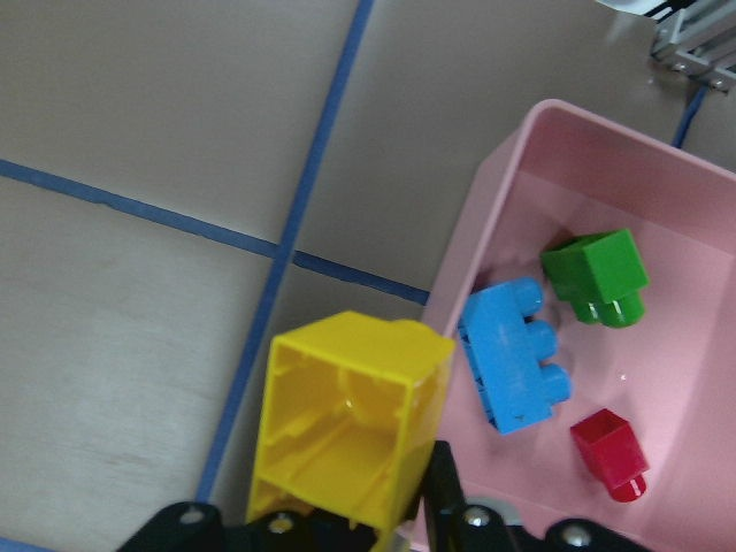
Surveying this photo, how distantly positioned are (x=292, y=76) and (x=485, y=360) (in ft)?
0.76

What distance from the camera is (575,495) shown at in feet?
1.29

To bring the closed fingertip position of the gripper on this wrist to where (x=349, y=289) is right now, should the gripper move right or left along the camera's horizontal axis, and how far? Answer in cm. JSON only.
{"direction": "left", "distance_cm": 2.8}

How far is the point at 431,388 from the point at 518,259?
0.27m

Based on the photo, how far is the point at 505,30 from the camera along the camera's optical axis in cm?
37.8

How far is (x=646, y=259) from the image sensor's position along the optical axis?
391 mm

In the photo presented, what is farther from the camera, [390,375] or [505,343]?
[505,343]

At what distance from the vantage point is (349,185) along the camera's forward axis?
1.213 ft

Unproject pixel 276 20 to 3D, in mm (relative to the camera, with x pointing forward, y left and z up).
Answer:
(362, 64, 175)

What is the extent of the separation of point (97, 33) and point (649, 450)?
0.49m

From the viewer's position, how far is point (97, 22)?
0.35 metres

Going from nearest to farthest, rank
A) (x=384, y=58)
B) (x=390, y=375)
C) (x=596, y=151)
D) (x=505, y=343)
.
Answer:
(x=390, y=375)
(x=596, y=151)
(x=505, y=343)
(x=384, y=58)

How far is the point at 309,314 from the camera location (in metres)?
0.37

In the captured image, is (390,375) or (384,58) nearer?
(390,375)

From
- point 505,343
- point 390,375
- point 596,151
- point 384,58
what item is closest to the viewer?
point 390,375

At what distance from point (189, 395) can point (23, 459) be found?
4.55 inches

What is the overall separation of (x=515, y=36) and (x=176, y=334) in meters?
0.32

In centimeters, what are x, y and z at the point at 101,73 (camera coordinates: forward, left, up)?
(35.1, 17.8, 13.6)

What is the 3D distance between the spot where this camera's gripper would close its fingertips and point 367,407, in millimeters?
24

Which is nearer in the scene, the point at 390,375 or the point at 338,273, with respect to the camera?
the point at 390,375

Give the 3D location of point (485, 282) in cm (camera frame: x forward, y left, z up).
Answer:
(37.9, -8.2, -0.3)

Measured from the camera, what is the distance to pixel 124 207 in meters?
0.35

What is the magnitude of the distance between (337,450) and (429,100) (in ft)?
0.93

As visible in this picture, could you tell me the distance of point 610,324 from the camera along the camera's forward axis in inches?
13.37

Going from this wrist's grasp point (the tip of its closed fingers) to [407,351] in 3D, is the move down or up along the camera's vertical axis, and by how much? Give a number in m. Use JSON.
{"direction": "up", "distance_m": 0.039}

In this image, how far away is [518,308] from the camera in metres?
0.35

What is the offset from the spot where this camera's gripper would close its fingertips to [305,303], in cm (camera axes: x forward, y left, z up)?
(20.9, 5.8, 4.0)
